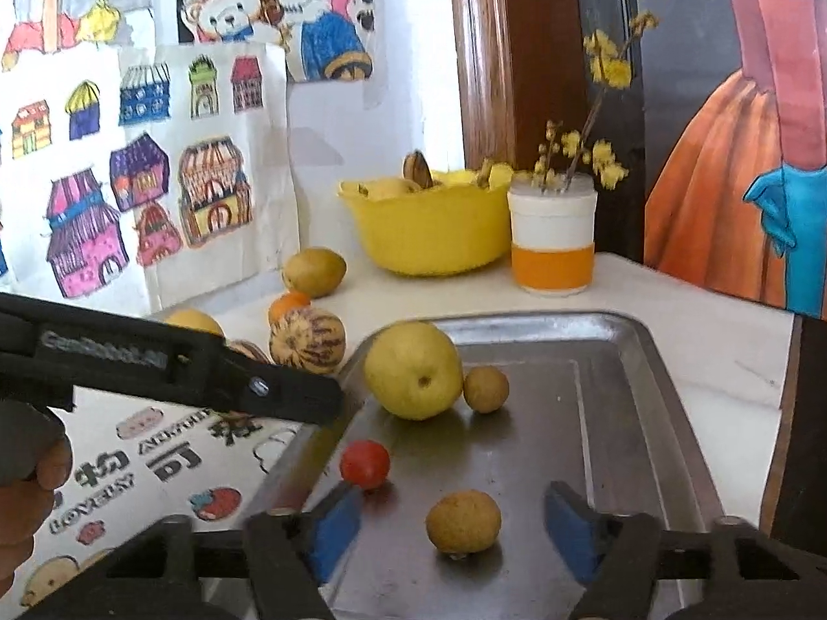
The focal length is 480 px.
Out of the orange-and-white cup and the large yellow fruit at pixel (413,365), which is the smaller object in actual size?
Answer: large yellow fruit
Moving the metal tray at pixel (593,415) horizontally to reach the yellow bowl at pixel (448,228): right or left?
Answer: left
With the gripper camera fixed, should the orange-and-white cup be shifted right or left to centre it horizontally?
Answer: left
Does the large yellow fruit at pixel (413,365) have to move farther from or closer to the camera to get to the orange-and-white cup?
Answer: farther
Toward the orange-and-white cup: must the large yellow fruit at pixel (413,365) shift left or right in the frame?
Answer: right
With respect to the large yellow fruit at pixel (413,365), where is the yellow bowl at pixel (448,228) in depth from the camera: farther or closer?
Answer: farther
